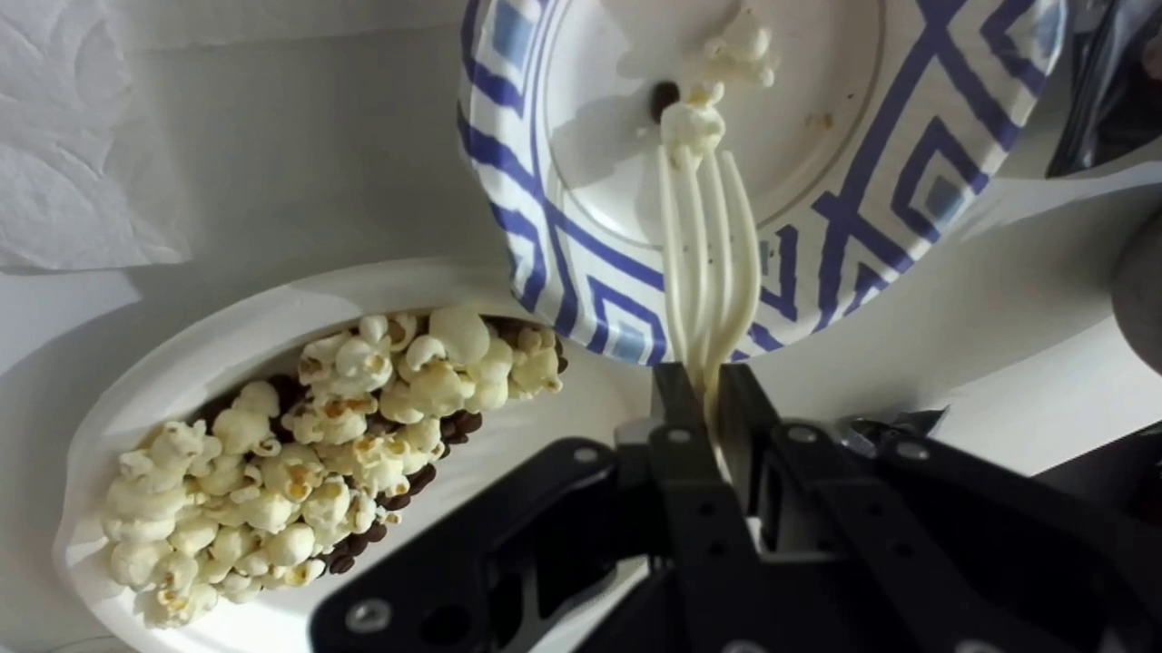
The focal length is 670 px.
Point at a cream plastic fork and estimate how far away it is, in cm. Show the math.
Pixel: (712, 288)
Opposite edges: (665, 291), (759, 286)
Apparent size = sqrt((759 - 665)**2 + (291 - 286)**2) = 94 px
Actual size ~ 2.4 cm
Depth = focal length * actual size / apparent size = 670 * 2.4 / 94 = 17.1 cm
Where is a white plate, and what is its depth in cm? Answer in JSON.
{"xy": [215, 355], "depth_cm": 16.9}
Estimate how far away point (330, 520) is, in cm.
21.2
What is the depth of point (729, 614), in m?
0.075
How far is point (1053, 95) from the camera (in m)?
0.219
